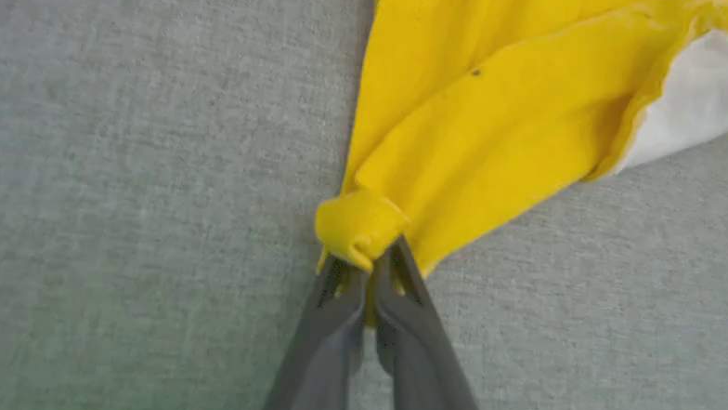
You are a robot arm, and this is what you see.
Q1. Depth to the garment located at 503,101, please. In cm, please.
A1. 11.8 cm

Q2. Give the depth of the point at 139,50 relative to the camera. In cm, please.
A2. 10.2 cm

Q3. Find the distance between the point at 266,104 and the camera. In cm, please.
A3. 11.0 cm

